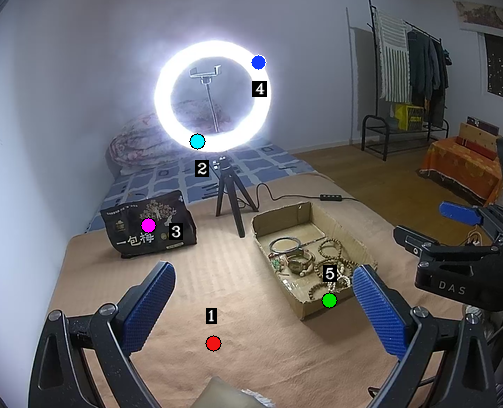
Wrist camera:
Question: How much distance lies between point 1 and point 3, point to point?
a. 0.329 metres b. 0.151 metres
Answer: a

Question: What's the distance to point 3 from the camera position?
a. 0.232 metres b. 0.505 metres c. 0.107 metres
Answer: b

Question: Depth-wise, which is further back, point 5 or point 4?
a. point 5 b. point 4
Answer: b

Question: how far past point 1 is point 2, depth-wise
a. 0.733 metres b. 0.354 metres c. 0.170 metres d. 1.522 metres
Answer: c

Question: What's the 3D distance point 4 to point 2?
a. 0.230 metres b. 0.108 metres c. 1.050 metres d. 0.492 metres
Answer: a

